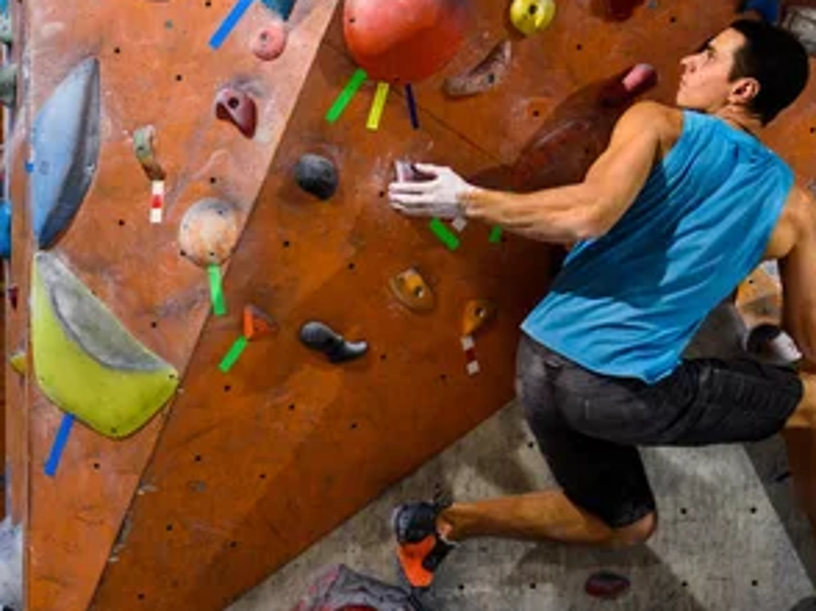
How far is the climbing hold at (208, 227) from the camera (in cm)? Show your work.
Edge pixels: (207, 198), (207, 266)
Real size ≈ 11.8 cm
Size in pixels = 266 - 198 = 68 px
Focal length ≈ 1690 px
Distance = focal length × real size / size in pixels = 1690 × 11.8 / 68 = 293.3 cm
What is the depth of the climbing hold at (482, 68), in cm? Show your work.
Edge pixels: (444, 94), (512, 44)
Real size ≈ 14.7 cm
Size in pixels = √((512 - 444)² + (94 - 44)²) = 84 px
Distance = focal length × real size / size in pixels = 1690 × 14.7 / 84 = 295.8 cm
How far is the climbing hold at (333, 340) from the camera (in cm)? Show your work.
Edge pixels: (299, 329), (363, 357)
Real size ≈ 12.4 cm
Size in pixels = √((363 - 299)² + (357 - 329)²) = 70 px
Distance = focal length × real size / size in pixels = 1690 × 12.4 / 70 = 299.4 cm
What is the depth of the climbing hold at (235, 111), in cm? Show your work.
Edge pixels: (240, 85), (240, 134)
Real size ≈ 8.5 cm
Size in pixels = 134 - 85 = 49 px
Distance = focal length × real size / size in pixels = 1690 × 8.5 / 49 = 293.2 cm
